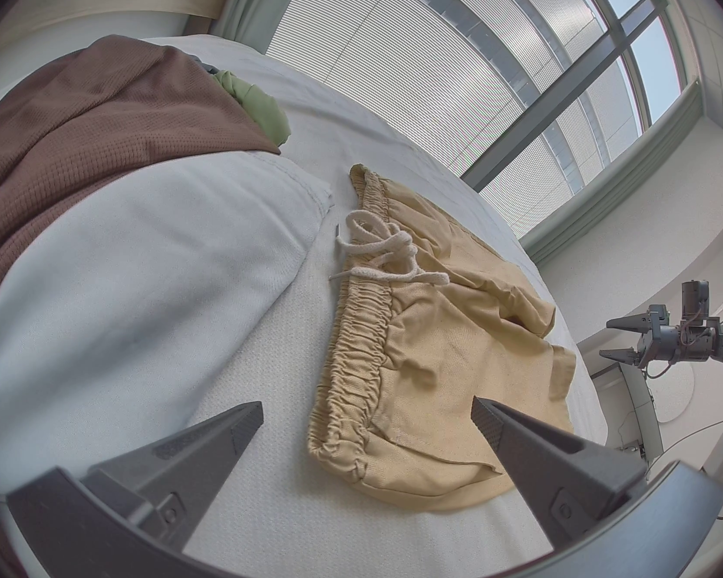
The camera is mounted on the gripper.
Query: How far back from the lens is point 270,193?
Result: Around 131 mm.
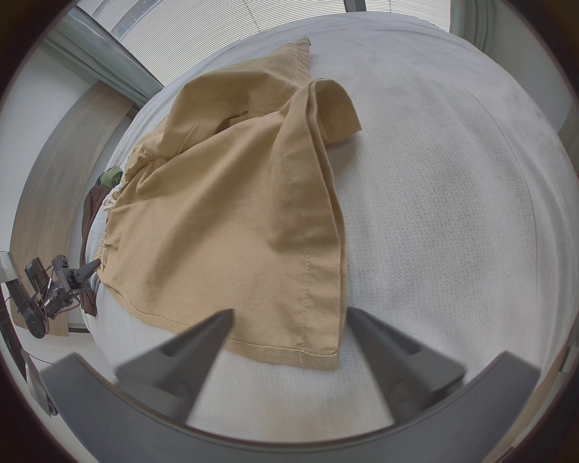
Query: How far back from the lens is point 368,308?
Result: Around 75 mm.
